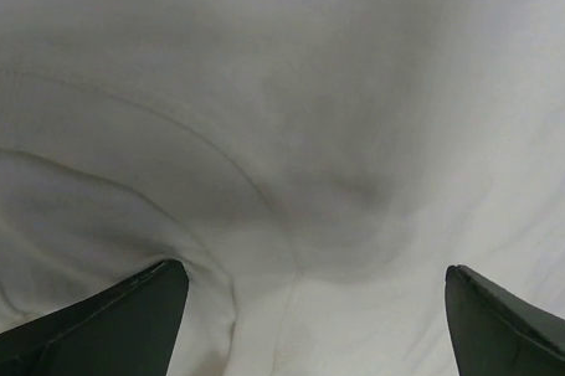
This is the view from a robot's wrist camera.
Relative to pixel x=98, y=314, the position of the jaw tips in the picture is higher.
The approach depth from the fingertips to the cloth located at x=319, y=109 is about 1 in.
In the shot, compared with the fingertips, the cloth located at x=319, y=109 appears higher.
